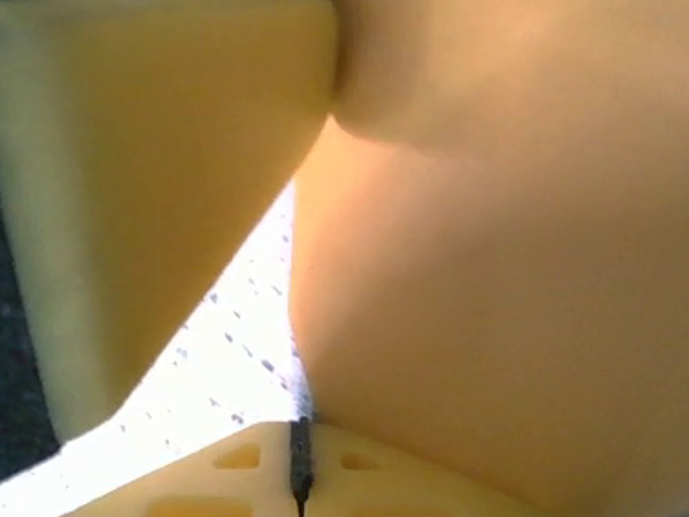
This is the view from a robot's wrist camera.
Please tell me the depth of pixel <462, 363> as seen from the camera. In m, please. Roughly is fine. 0.08 metres
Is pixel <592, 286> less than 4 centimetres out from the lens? no
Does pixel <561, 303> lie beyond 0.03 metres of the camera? yes
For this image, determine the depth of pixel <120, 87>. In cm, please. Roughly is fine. 4 centimetres
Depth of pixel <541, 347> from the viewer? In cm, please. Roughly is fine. 7 centimetres
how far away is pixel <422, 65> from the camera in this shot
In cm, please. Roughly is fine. 6 centimetres
